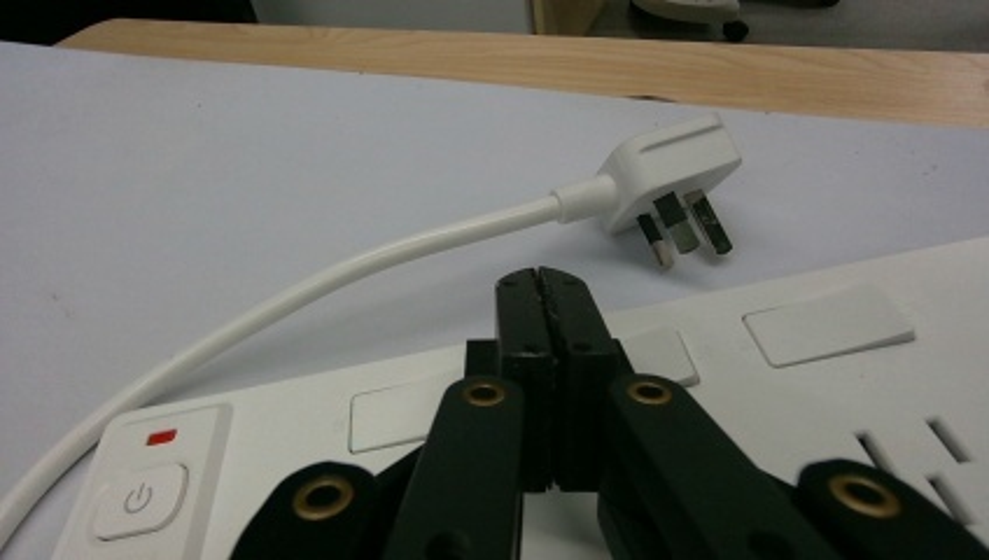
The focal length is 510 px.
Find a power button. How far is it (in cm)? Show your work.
Pixel: (138, 507)
Edges: (97, 512), (183, 492)
Size in the image = sqrt((183 - 97)**2 + (512 - 492)**2) = 88 px
Physical size ~ 1.9 cm
Depth = focal length * physical size / size in the image = 510 * 1.9 / 88 = 11.0 cm
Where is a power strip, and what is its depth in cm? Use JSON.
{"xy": [871, 395], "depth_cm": 9.5}
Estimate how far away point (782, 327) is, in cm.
10.6
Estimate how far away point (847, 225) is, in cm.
15.3
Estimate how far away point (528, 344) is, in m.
0.08
